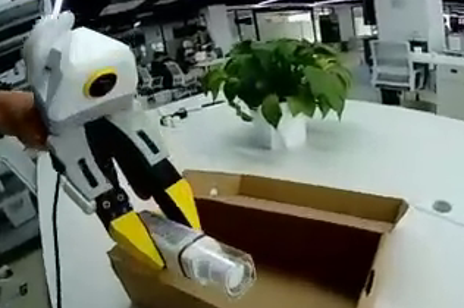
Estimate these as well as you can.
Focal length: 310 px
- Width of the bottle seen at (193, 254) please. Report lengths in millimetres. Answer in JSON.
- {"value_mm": 32}
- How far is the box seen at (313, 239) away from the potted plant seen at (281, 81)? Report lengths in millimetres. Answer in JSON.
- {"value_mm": 435}
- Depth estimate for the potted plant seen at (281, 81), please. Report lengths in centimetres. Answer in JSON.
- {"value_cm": 66.5}
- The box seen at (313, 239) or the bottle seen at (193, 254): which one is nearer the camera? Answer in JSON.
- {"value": "bottle"}
